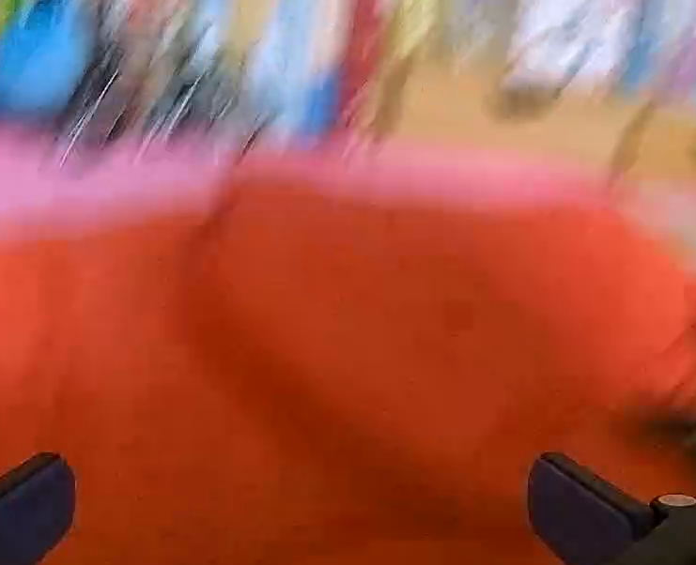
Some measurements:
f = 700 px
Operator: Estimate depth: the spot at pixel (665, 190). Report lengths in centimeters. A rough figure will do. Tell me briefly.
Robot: The depth is 62cm.
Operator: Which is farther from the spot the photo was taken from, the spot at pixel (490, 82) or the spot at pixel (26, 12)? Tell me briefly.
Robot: The farther one is the spot at pixel (490, 82).
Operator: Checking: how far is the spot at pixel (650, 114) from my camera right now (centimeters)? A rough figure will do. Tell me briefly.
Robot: Close to 60cm.
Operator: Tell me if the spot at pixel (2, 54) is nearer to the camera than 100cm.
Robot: yes
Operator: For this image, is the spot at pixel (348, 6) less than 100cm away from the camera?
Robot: yes
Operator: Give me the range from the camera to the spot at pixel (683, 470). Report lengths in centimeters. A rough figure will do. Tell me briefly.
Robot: That's 23cm.
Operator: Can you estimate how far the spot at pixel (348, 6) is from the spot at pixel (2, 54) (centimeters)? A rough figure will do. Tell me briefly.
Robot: Straight line: 26cm.
